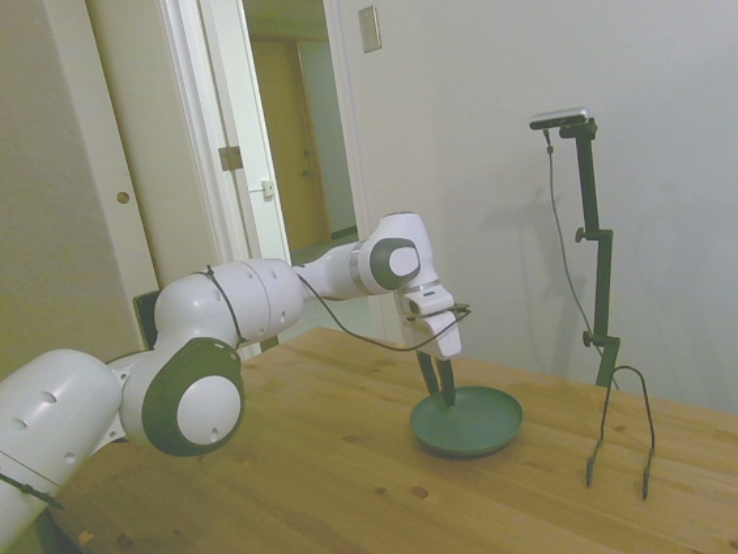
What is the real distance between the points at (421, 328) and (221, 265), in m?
0.403
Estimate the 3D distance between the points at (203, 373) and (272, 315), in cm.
13.6
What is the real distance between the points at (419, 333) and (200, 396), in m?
0.481
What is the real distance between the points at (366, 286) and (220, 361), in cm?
33.0
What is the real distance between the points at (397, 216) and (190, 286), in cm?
39.7
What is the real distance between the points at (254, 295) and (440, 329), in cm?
33.9
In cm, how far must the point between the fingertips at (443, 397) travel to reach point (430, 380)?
4.5
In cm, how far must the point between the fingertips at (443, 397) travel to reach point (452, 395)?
4.7
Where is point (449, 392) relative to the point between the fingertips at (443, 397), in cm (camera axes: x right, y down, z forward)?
0.7, -2.1, -4.6
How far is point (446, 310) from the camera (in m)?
0.857
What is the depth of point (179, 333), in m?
0.565
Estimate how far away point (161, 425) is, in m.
0.484
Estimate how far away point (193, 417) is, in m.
0.494
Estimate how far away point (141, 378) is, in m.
0.524
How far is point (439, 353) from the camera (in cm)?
84.5
